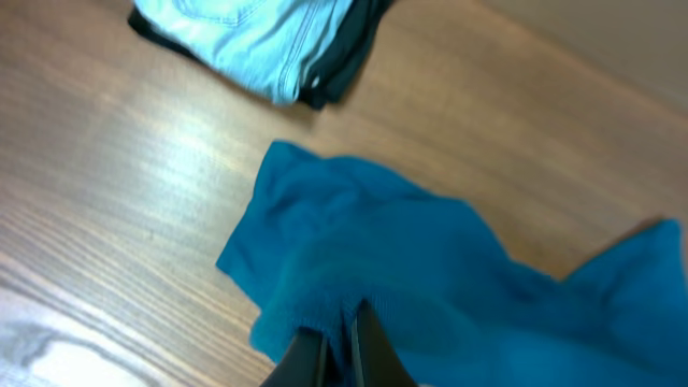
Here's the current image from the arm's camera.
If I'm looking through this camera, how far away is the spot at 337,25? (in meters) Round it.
0.42 meters.
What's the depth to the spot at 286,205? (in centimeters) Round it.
39 centimeters.
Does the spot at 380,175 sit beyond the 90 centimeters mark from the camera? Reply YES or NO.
NO.
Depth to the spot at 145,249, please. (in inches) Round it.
15 inches.
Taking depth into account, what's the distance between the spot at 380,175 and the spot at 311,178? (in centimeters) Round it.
8 centimeters.
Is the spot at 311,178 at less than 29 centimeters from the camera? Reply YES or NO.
NO.
